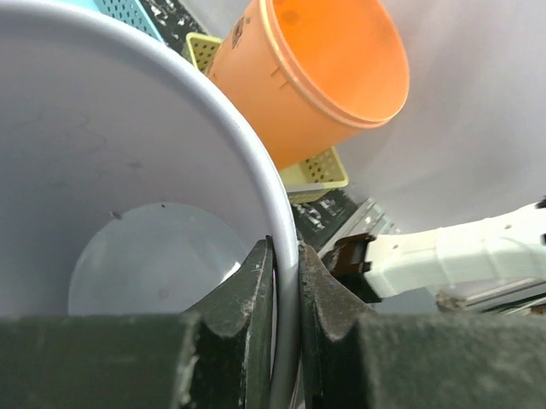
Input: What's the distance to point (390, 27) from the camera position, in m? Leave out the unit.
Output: 0.520
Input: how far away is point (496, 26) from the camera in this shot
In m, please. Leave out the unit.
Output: 0.507
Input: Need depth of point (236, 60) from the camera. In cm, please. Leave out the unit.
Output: 46.0
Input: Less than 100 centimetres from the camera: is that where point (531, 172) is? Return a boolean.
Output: true
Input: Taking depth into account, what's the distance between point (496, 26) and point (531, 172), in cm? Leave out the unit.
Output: 23.1
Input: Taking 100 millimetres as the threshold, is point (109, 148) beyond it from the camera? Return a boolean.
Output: true
